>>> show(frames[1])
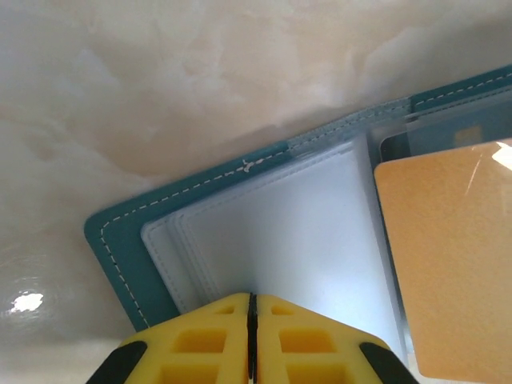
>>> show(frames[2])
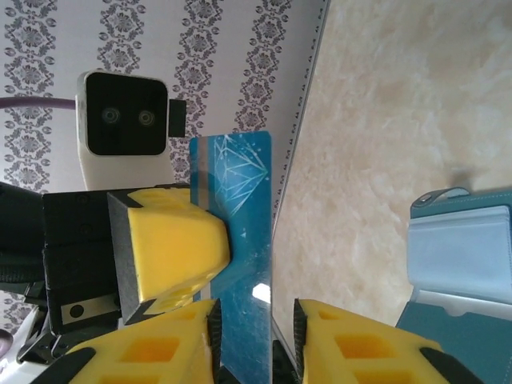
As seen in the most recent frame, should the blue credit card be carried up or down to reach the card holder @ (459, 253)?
Down
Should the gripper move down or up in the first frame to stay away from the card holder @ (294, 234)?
Down
